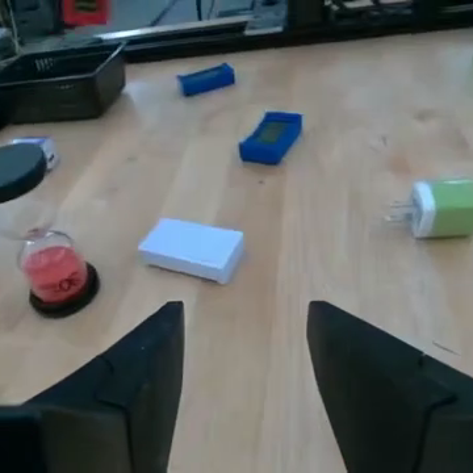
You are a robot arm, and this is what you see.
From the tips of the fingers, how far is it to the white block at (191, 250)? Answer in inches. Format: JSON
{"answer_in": 6.2}
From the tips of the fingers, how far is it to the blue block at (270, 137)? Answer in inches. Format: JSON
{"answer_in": 10.9}
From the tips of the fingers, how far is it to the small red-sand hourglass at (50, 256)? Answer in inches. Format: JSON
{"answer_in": 6.9}
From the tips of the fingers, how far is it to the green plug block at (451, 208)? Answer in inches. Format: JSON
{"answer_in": 7.4}
